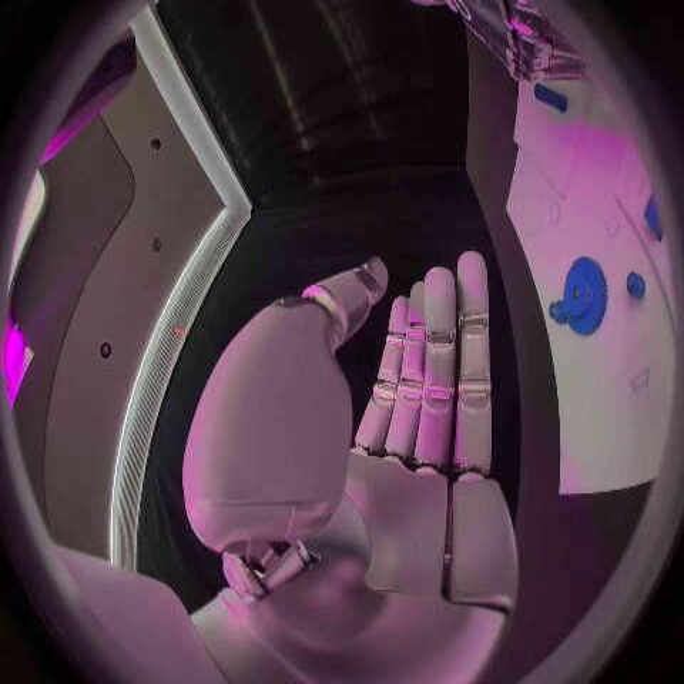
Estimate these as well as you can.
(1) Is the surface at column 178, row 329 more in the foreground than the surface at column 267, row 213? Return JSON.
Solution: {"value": true}
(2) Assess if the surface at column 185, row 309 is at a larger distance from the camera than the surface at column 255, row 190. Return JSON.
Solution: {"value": false}
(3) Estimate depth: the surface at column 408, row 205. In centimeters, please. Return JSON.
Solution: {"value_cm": 73.9}
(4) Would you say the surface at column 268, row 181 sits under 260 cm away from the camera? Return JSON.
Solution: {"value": true}
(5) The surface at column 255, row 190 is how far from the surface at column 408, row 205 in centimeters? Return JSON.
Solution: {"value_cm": 110.8}
